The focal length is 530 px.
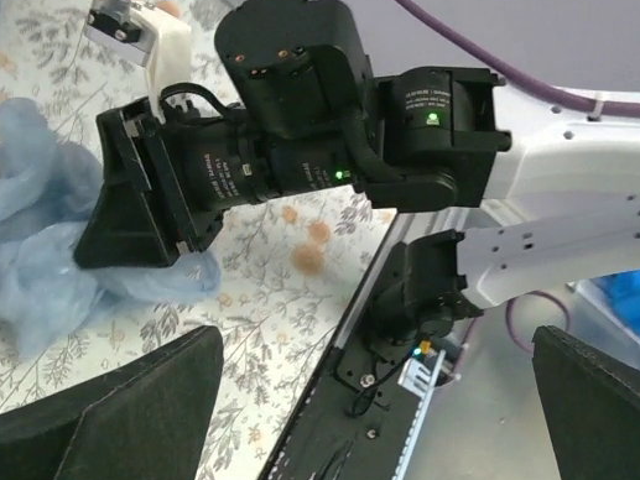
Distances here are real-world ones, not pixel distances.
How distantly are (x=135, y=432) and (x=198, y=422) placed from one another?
3.4cm

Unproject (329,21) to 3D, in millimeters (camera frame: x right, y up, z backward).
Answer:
(6, 104, -258)

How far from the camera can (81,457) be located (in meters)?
0.084

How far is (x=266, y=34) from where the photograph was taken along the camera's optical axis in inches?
10.41

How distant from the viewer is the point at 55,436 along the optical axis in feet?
0.258

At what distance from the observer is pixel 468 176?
0.993ft

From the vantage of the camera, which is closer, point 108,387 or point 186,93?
point 108,387

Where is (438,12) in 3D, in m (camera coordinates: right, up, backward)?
(0.148, 0.280, -0.654)

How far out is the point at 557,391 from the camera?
0.400 ft

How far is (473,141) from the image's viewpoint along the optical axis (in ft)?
0.948

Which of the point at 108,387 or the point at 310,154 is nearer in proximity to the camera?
the point at 108,387

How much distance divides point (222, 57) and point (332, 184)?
0.101 m

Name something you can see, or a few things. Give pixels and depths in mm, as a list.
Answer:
- crumpled bag (3, 239): 401 mm

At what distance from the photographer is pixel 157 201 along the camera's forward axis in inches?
13.44

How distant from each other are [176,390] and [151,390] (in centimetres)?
1.2

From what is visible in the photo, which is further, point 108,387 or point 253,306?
point 253,306

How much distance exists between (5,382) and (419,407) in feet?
1.239

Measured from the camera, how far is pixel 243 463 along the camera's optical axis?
1.531 ft
